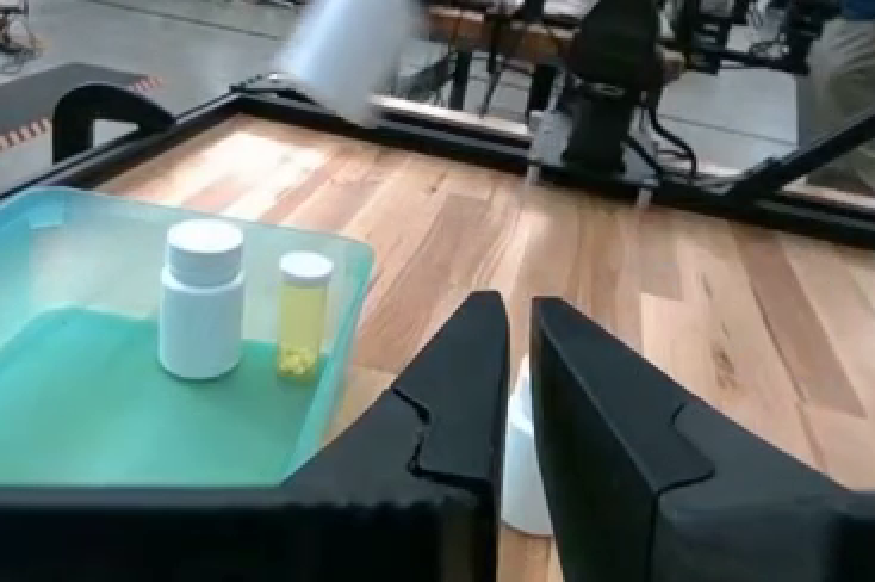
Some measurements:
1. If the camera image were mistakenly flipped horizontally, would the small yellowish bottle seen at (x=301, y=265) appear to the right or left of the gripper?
Right
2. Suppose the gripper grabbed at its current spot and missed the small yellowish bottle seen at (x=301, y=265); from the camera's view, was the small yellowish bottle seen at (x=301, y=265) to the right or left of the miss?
Left
